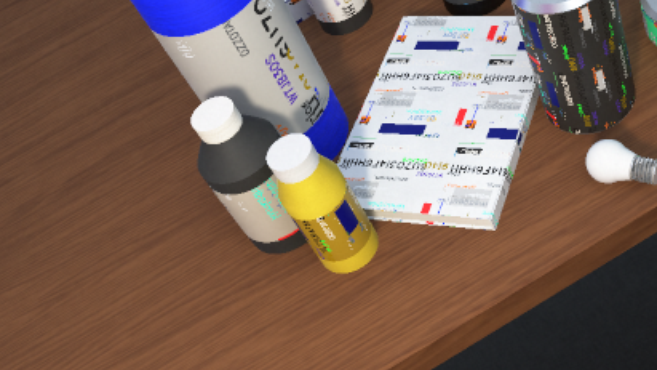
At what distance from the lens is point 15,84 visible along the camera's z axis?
38.16 inches

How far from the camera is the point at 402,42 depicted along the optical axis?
778 millimetres

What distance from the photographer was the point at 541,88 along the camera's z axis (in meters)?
0.651

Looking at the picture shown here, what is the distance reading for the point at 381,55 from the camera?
2.618 feet

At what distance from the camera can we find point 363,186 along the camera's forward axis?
2.279 ft

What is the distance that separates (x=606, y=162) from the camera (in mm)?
609

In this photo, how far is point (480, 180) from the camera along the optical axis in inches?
25.86

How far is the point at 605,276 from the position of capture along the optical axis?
155.4cm
